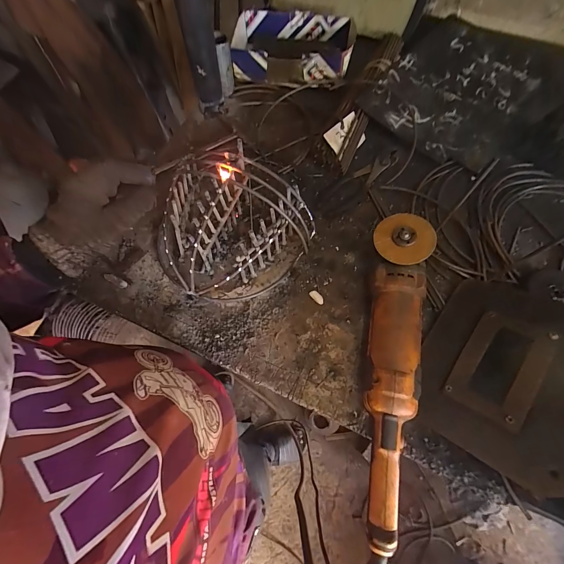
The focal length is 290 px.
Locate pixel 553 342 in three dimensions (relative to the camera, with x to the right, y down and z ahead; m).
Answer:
(0.317, 0.071, 0.344)

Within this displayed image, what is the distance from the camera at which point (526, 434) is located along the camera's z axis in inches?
12.21

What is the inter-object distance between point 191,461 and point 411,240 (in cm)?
34.2

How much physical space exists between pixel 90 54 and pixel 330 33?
2.023 feet

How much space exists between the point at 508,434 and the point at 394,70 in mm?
632

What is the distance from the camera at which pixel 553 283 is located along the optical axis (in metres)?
0.42

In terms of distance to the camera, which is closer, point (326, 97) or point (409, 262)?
point (409, 262)

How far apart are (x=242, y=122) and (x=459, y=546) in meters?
1.47

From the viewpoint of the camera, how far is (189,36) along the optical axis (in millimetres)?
410

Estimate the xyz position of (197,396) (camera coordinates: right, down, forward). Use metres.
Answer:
(-0.088, 0.119, 0.307)

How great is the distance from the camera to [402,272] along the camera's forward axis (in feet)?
1.25

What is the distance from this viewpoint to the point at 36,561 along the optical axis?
0.14m

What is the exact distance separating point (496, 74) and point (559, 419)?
0.65 meters

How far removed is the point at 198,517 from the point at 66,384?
0.16 meters

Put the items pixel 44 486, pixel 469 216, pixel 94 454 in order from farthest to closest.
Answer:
pixel 469 216, pixel 94 454, pixel 44 486

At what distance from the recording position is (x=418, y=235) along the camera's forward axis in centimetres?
37.5

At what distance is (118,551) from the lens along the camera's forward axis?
0.532ft

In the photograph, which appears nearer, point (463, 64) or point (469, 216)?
point (469, 216)

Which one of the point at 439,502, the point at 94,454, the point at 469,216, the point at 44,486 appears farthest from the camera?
the point at 439,502

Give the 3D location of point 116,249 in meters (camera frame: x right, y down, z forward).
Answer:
(-0.263, -0.051, 0.467)

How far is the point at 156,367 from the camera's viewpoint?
0.30 metres

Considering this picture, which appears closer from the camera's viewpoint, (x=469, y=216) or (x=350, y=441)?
(x=469, y=216)

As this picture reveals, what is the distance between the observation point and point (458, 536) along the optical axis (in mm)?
1022
